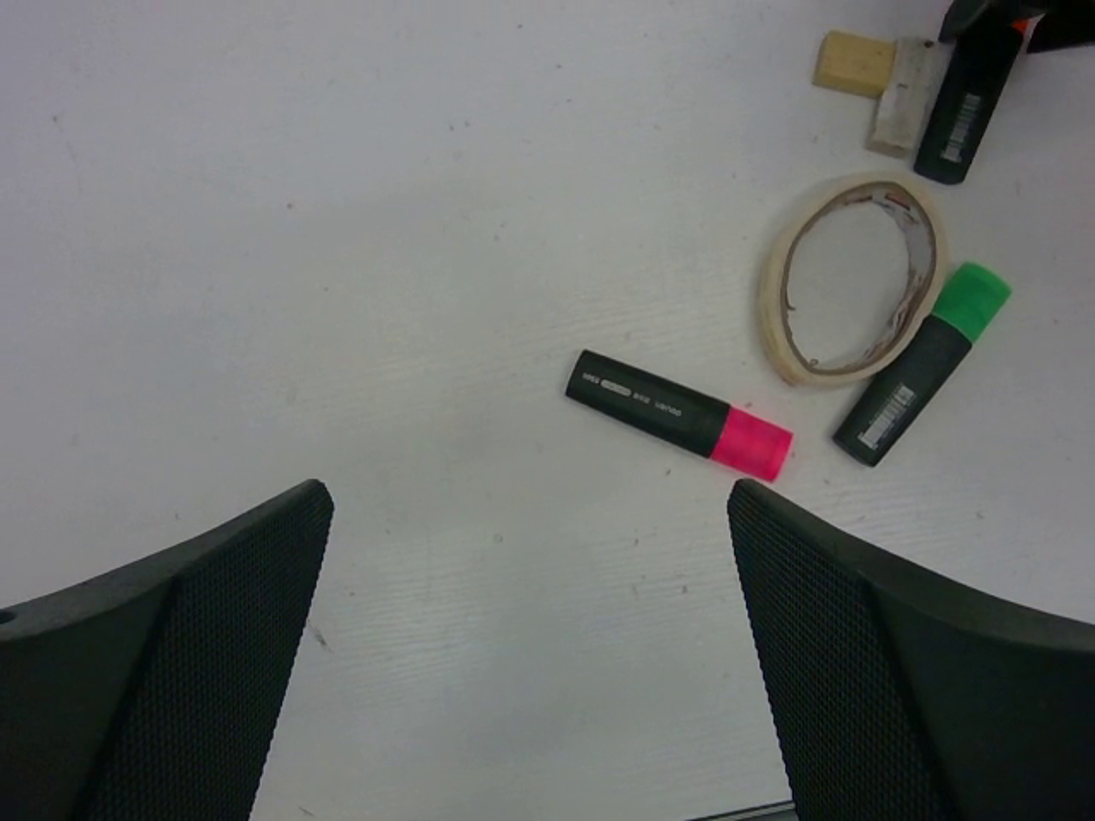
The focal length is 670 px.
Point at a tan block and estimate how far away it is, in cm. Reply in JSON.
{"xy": [851, 62], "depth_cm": 31.2}
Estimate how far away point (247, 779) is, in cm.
11.1
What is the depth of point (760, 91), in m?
0.32
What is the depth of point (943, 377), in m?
0.30
